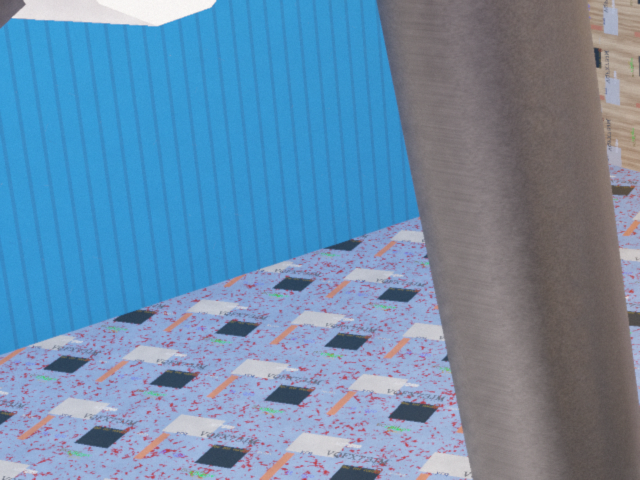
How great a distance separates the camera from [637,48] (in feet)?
13.408

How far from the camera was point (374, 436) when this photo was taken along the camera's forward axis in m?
2.901

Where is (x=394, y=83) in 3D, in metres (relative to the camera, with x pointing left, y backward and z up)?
(-0.023, -0.484, 0.048)

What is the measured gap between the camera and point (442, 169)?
0.484 metres

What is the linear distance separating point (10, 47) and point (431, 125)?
288.8 cm

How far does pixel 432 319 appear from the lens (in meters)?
3.389

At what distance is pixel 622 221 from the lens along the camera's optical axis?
12.650ft

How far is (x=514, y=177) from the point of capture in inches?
18.74

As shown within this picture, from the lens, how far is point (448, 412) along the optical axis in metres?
2.966

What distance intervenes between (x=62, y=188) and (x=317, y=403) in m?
0.780

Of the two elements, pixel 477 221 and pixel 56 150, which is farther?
pixel 56 150

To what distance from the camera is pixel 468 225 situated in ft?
1.607

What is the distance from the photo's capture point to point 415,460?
2.800 m

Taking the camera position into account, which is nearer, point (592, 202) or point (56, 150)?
point (592, 202)

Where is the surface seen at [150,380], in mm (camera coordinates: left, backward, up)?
(344, -3221, -285)

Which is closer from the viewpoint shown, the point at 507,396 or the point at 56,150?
the point at 507,396

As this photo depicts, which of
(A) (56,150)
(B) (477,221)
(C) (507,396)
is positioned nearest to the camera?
(B) (477,221)

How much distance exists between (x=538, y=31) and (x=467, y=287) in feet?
0.299

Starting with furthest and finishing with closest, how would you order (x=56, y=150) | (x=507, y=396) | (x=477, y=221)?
(x=56, y=150) > (x=507, y=396) > (x=477, y=221)

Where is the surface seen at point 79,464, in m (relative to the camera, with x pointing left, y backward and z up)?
(0.440, -2.899, -0.411)

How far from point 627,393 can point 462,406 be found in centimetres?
5.6

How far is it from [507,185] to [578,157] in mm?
24
